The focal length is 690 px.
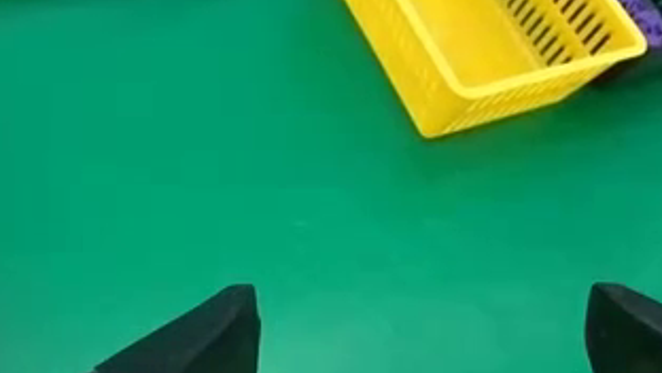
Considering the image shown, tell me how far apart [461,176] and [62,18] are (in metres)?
0.192

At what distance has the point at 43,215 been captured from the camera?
262 millimetres

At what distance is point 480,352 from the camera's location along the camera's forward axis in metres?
0.278

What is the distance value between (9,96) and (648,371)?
0.267 m

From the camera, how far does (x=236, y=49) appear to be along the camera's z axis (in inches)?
12.72

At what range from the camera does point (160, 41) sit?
0.314 metres

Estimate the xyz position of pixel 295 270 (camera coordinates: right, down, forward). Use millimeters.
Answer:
(-14, 34, 276)

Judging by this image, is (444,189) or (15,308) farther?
(444,189)

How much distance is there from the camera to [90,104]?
11.39 inches

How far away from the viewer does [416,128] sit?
12.75 inches

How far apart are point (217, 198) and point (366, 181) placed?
0.217 feet

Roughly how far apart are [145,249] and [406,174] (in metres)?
0.119

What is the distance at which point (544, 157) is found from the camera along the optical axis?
339 millimetres

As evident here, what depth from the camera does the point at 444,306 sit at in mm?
285

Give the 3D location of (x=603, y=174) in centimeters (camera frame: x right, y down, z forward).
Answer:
(13.9, -0.6, 34.4)

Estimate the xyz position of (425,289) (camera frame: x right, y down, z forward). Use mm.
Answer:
(40, 43, 287)

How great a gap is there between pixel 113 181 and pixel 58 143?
27 mm

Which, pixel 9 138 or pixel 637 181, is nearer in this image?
pixel 9 138

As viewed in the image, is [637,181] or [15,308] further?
[637,181]

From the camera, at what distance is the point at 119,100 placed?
29.4 centimetres

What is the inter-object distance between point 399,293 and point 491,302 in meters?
0.041
